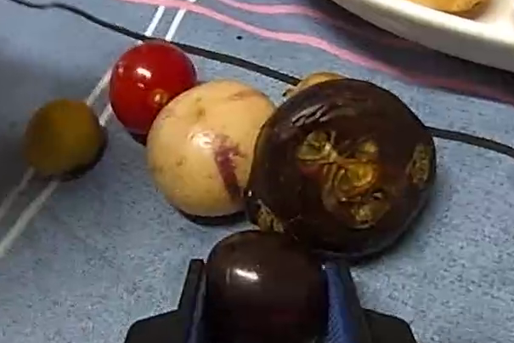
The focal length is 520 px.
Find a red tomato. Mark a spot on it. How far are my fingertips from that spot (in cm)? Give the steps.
Where the fingertips would meet: pixel (276, 287), depth ≈ 12.9 cm
Red tomato: pixel (154, 82), depth ≈ 16.0 cm
Ahead = object depth − fingertip depth = 16.0 − 12.9 = 3.1 cm
Right of the fingertips ≈ -3.8 cm
Down from the fingertips ≈ -5.6 cm
Straight-line distance = √(ahead² + right² + down²) = √(3.1² + (-3.8)² + (-5.6)²) = 7.4 cm
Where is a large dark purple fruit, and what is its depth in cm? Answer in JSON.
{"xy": [341, 167], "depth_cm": 11.7}
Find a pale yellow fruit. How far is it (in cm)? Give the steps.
Location: (207, 150)
Edge pixels: (183, 213), (224, 79)
Apparent size = √((224 − 183)² + (213 − 79)²) = 140 px
Real size ≈ 3.9 cm
Depth = focal length × real size ÷ apparent size = 520 × 3.9 ÷ 140 = 14.5 cm
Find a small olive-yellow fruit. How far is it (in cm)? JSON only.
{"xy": [64, 137], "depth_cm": 16.1}
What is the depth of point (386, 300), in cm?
12.4
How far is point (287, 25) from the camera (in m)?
0.20
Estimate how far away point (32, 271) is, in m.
0.15
